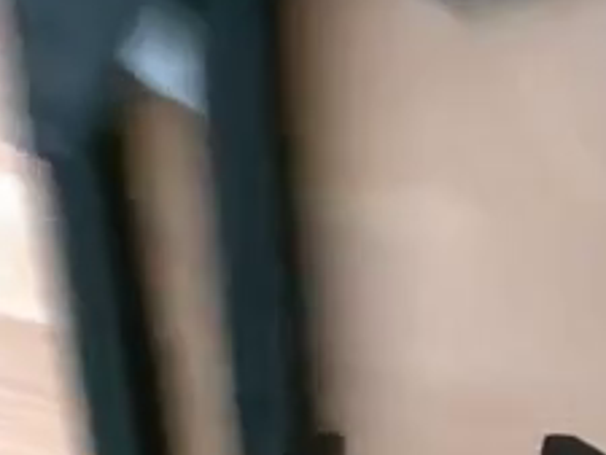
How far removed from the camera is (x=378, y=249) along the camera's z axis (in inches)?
7.63

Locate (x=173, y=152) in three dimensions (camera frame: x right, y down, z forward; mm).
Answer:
(-30, -17, 212)

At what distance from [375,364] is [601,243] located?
0.205 feet

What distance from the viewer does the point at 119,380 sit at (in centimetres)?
23.4

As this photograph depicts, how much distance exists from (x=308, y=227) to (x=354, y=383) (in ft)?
0.128

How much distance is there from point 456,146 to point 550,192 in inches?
0.84

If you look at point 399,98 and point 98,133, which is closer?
point 399,98

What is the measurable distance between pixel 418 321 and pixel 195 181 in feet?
0.204

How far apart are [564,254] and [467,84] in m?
0.038

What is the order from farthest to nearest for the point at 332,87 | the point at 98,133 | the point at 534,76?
the point at 98,133, the point at 332,87, the point at 534,76

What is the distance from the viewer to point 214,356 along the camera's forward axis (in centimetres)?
22.2

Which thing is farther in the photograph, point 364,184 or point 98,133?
point 98,133

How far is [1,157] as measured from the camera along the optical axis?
0.251 metres

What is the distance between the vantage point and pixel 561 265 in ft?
0.560

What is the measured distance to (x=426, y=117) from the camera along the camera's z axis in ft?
0.588

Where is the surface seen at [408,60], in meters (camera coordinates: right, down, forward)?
(0.021, -0.033, 0.178)

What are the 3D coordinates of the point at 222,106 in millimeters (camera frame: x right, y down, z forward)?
(-16, -25, 187)

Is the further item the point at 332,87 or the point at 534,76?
the point at 332,87

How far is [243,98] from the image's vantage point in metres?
0.188

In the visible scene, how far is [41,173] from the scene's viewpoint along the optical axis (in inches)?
8.76

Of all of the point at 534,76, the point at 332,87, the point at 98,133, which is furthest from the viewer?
the point at 98,133

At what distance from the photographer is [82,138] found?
216mm

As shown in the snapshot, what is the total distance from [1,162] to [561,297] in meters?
0.160
